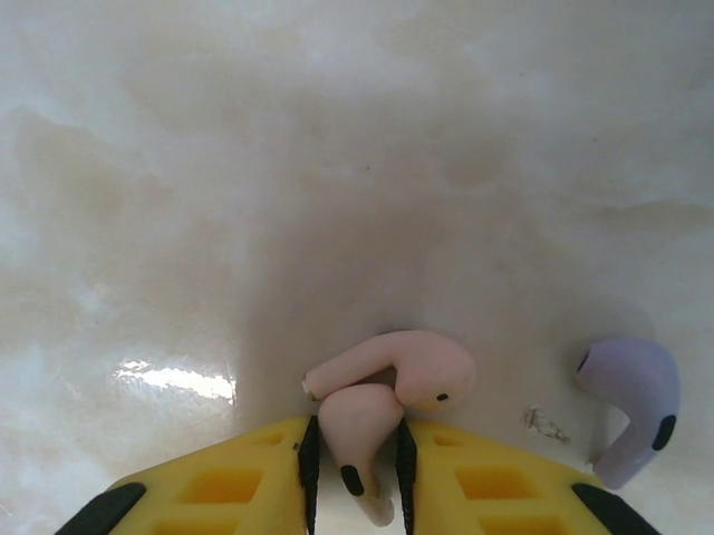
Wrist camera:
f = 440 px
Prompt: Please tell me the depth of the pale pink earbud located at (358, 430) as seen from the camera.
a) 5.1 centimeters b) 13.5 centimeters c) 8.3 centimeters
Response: c

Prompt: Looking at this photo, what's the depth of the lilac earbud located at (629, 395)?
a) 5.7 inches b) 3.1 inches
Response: b

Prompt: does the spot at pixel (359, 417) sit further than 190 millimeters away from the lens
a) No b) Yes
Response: a

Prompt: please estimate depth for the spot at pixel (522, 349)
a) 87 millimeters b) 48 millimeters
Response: a

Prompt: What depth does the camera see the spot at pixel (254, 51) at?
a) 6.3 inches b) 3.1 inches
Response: b

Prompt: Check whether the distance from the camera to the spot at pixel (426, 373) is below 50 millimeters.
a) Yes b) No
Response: b

